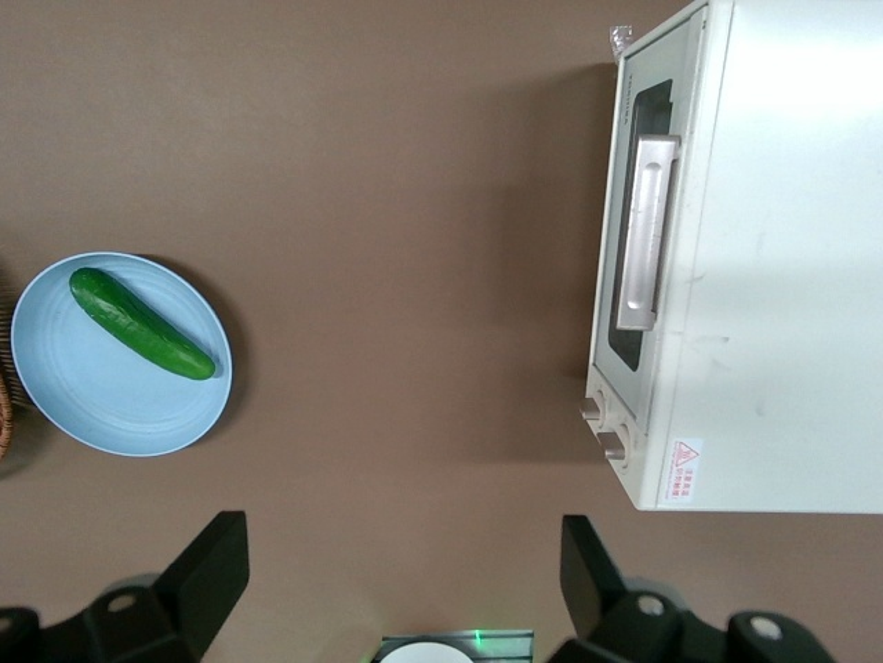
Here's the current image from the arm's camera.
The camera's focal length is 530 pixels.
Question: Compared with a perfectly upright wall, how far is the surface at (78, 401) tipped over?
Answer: About 69 deg

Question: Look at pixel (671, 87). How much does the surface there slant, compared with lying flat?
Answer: About 85 deg

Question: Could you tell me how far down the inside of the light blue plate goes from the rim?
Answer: About 1.9 cm

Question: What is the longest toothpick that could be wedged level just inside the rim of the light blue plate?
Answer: About 20.7 cm

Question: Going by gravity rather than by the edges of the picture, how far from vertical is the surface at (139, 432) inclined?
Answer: About 64 deg

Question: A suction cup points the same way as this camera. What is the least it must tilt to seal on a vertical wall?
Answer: About 74 deg

